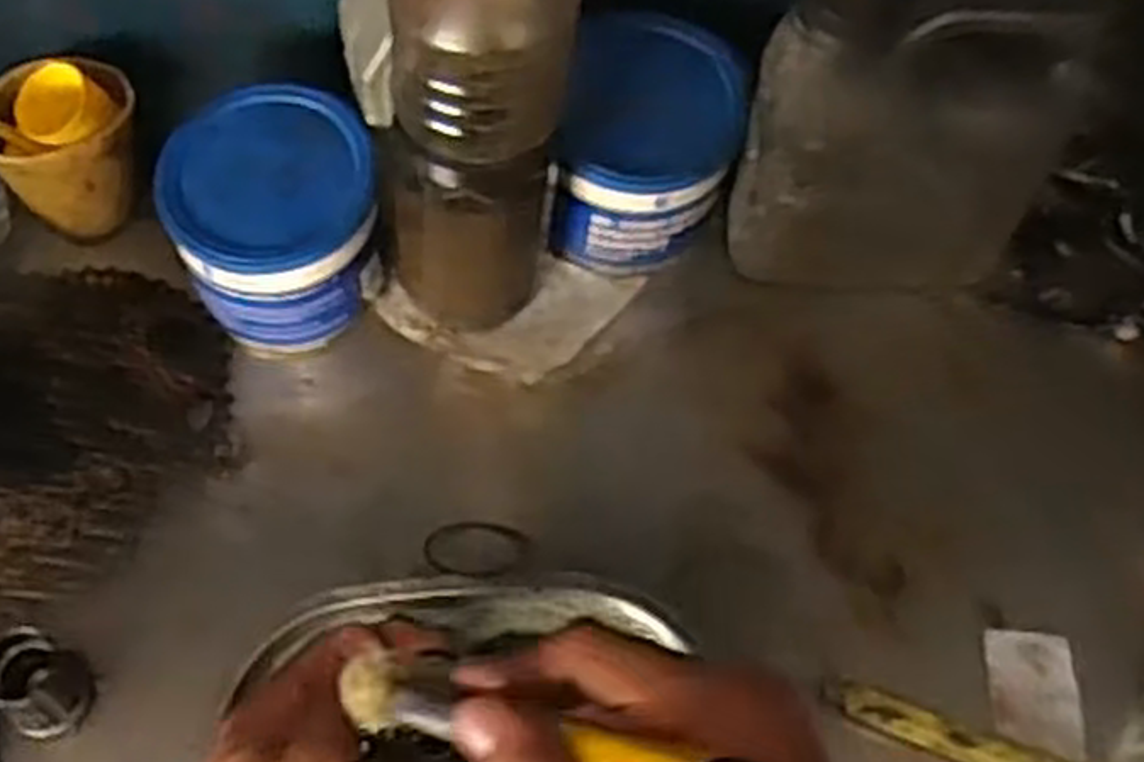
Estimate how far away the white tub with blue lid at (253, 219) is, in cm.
66.9
